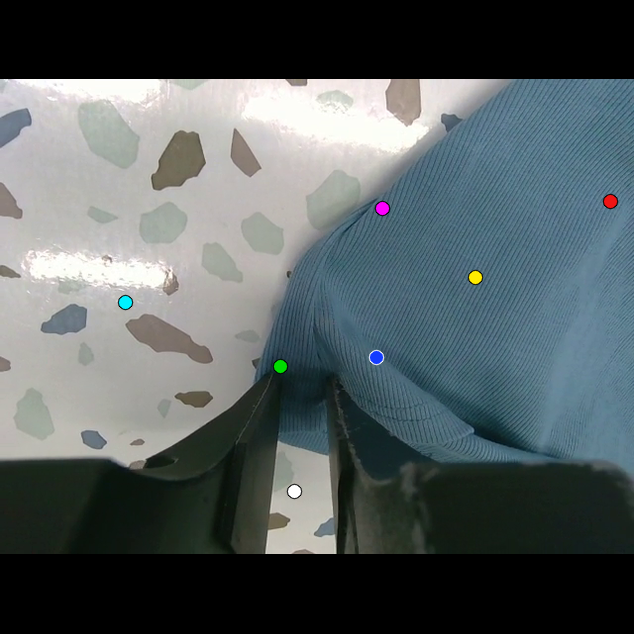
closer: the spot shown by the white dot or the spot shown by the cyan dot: spot shown by the cyan dot
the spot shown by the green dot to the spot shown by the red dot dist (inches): 5.2
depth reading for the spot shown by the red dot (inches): 5.4
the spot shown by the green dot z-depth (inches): 5.5
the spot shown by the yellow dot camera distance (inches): 5.5
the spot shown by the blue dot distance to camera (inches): 5.4
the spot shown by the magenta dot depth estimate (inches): 4.9
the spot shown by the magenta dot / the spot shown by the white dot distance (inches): 5.1
